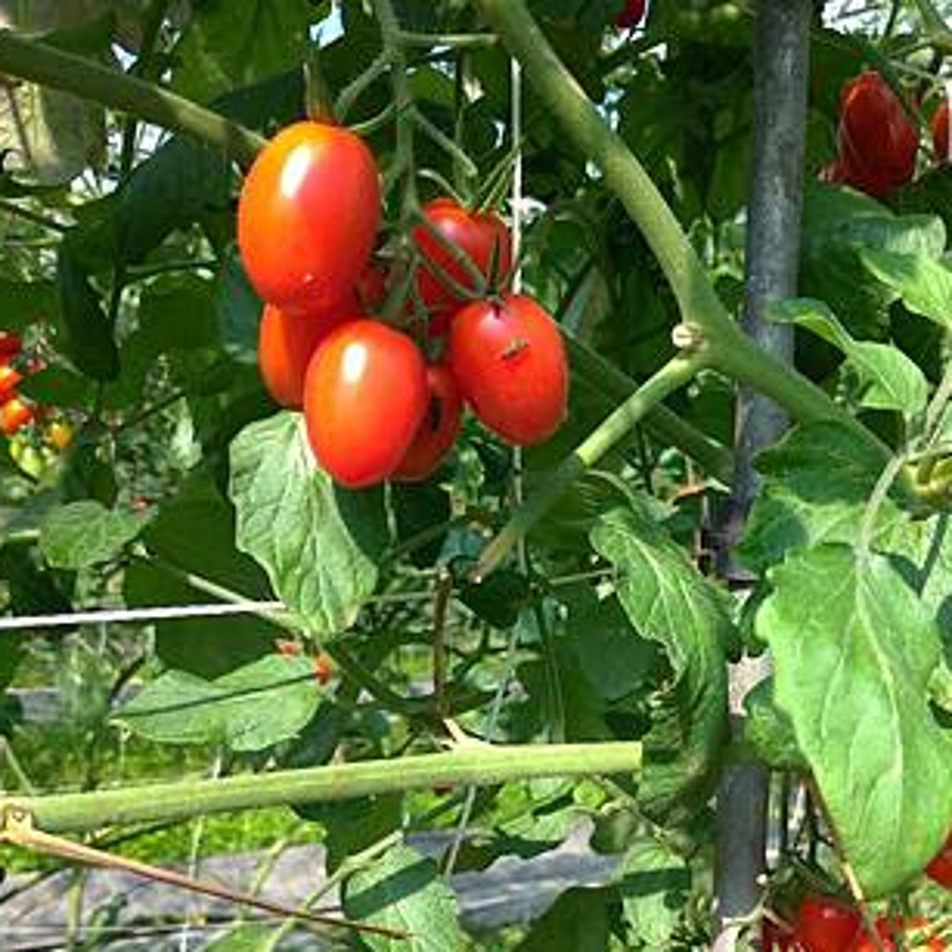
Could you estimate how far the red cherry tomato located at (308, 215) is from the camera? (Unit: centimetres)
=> roughly 48.9 cm
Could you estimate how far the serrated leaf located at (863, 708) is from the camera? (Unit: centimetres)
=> roughly 47.4 cm
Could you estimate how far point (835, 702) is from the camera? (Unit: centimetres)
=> roughly 47.4 cm
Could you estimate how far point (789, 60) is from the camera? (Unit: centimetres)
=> roughly 63.8 cm
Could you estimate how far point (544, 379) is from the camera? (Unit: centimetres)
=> roughly 52.2 cm
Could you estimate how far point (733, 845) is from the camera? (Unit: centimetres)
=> roughly 65.9 cm
